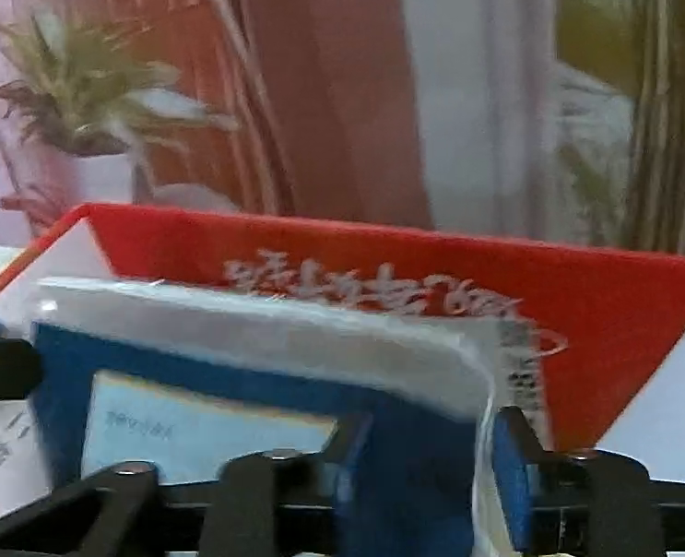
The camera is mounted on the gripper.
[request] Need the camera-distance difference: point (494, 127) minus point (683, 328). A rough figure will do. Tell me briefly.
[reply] It's 8 in farther away.
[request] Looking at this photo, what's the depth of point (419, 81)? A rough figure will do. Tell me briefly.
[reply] 18 in from the camera.
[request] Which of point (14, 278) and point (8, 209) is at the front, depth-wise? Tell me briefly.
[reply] Point (14, 278) sits closer.
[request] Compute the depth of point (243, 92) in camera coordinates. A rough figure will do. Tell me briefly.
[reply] I'd say 20 in.
